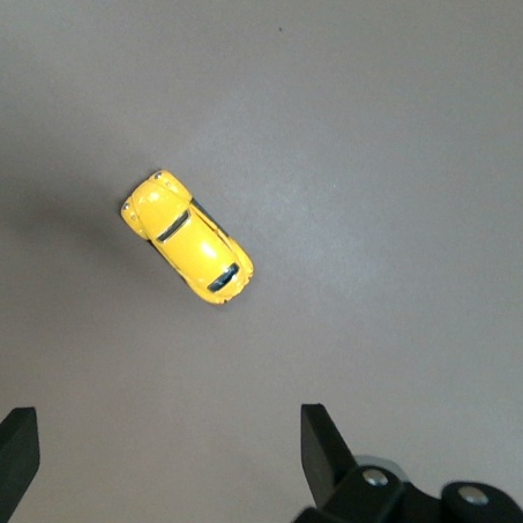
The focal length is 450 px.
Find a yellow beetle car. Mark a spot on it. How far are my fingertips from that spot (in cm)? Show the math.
Where the fingertips would meet: pixel (170, 411), depth ≈ 16.4 cm
Yellow beetle car: pixel (159, 211), depth ≈ 30.2 cm
Ahead = object depth − fingertip depth = 30.2 − 16.4 = 13.8 cm
Right of the fingertips ≈ -1.6 cm
Down from the fingertips ≈ -8.5 cm
Straight-line distance = √(ahead² + right² + down²) = √(13.8² + (-1.6)² + (-8.5)²) = 16.3 cm
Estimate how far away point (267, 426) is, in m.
0.35
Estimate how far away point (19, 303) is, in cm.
33.4
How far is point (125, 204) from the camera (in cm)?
31.3
